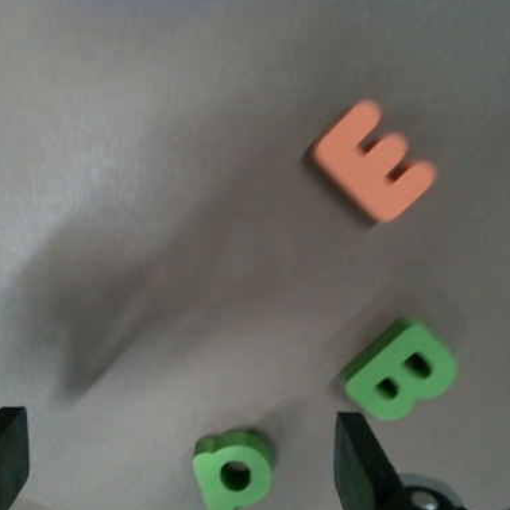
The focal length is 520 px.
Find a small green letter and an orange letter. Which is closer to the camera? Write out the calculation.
Small green letter: at (232, 462), depth ≈ 18.0 cm
Orange letter: at (386, 185), depth ≈ 15.0 cm
Comparison: 15.0 < 18.0
Answer: orange letter
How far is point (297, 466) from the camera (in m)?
0.182
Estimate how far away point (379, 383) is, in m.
0.172
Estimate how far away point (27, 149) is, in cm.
15.6
